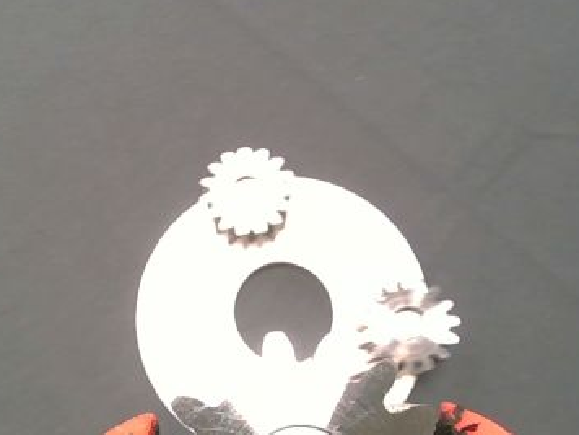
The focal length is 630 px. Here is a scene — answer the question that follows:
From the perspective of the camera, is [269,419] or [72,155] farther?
[72,155]

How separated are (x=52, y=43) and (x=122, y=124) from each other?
0.065 m

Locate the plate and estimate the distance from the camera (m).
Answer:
(189, 311), 0.294 m

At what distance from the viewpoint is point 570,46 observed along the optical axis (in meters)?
0.364

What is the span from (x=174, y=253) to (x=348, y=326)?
91mm

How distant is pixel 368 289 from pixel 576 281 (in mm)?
107

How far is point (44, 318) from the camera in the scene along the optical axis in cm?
29.3

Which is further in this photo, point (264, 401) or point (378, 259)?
point (378, 259)

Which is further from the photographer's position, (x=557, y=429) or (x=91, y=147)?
(x=91, y=147)

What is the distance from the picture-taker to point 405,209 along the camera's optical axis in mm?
326

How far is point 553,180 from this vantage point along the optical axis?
338 mm

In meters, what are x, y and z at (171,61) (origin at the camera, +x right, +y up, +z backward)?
(-0.065, 0.085, -0.346)

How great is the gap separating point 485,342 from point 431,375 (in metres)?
0.032

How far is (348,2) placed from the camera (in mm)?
365

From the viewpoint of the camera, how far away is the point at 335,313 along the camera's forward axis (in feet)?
0.983

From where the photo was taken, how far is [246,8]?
1.181ft

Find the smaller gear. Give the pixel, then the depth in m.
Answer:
[407, 331], 0.272 m

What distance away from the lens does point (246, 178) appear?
0.954ft

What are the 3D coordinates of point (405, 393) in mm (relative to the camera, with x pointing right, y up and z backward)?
(54, -82, -289)
